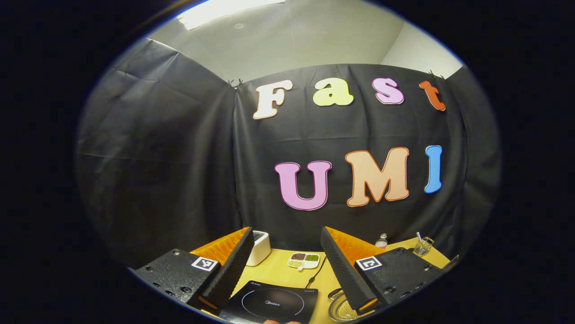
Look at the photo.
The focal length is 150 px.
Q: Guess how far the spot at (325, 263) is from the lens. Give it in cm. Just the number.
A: 53.7
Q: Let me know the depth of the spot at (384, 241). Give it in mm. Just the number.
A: 439
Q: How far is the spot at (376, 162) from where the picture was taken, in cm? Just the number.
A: 61.8
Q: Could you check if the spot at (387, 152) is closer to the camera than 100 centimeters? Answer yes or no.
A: yes
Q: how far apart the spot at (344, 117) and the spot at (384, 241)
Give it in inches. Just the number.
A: 28.8
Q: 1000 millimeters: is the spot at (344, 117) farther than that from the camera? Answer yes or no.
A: no
